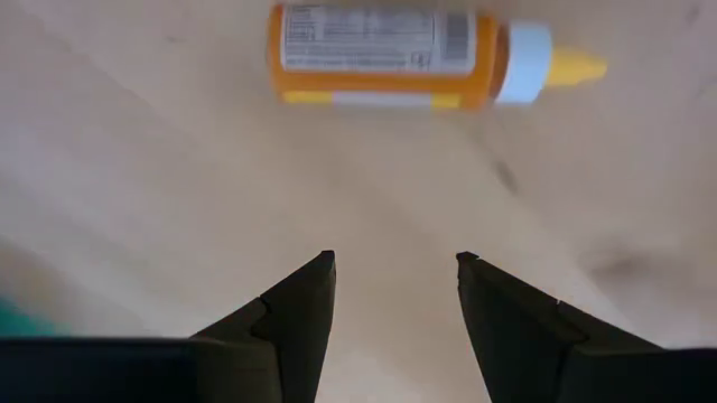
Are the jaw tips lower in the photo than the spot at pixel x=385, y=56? Yes.
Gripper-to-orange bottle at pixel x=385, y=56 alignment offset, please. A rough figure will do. Shift it 0.00 meters left and 0.06 meters up.
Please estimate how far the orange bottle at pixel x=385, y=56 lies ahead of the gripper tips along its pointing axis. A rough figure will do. That'd be 0.03 meters.
